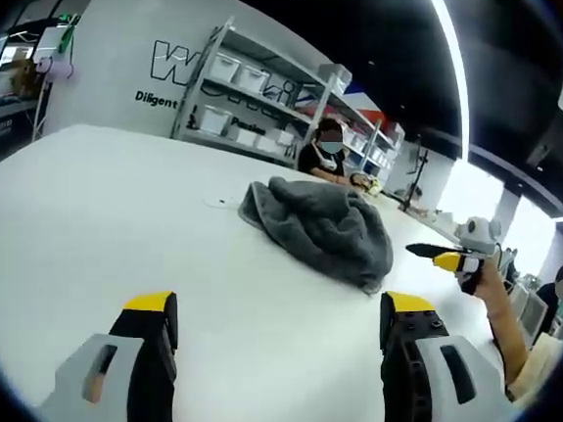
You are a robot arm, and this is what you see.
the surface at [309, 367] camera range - 12.3 centimeters.
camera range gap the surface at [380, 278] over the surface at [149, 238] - 7.4 centimeters.
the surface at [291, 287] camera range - 21.3 centimeters.
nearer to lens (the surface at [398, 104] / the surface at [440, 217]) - The surface at [440, 217].
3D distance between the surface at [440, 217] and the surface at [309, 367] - 364.1 centimeters.
